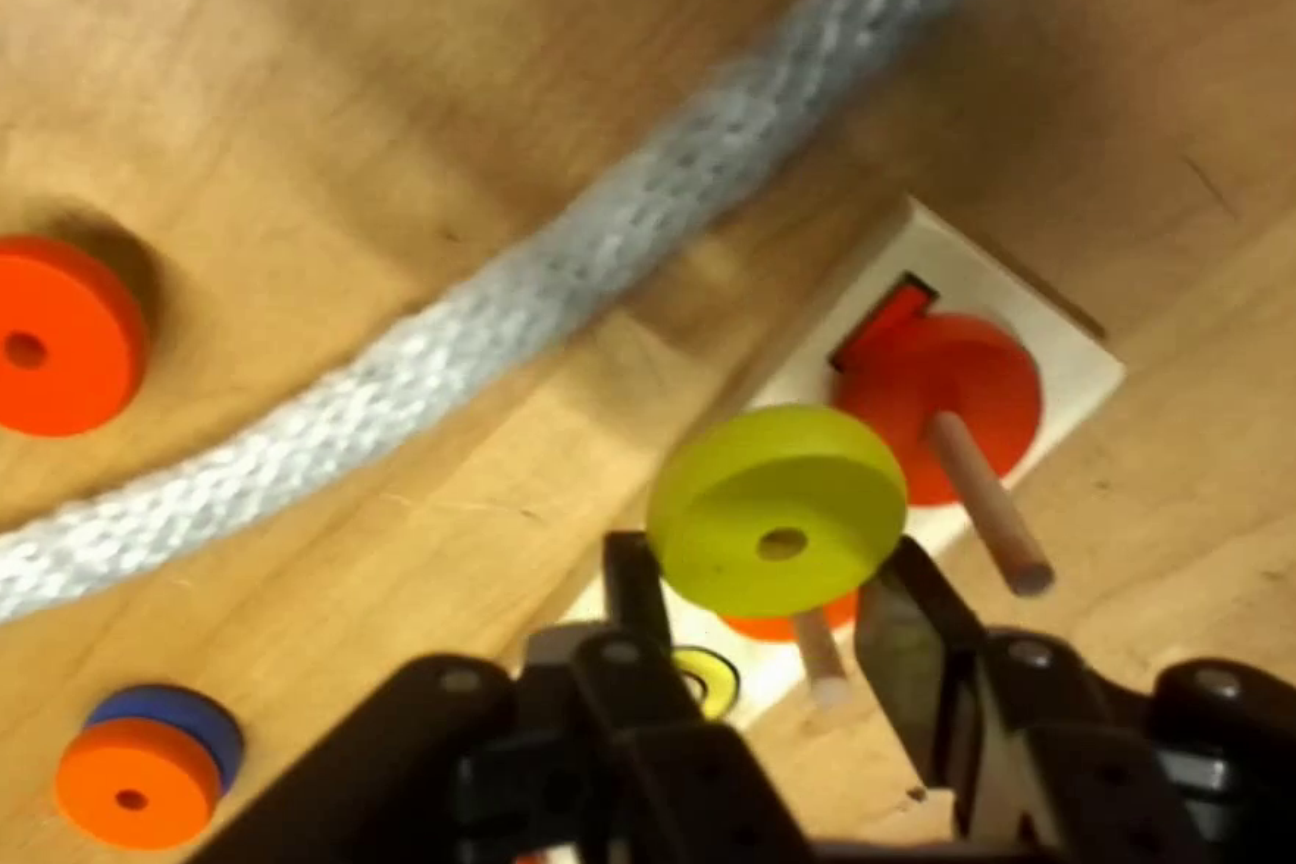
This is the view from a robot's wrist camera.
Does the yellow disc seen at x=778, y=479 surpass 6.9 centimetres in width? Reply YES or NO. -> NO
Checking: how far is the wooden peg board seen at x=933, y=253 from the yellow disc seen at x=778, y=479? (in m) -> It comes to 0.068 metres.
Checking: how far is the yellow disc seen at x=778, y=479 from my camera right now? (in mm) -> The camera is 148 millimetres from the yellow disc seen at x=778, y=479.
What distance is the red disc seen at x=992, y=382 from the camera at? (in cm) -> Depth: 19.1 centimetres.
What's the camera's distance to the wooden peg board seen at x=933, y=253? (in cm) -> The camera is 19.1 centimetres from the wooden peg board seen at x=933, y=253.
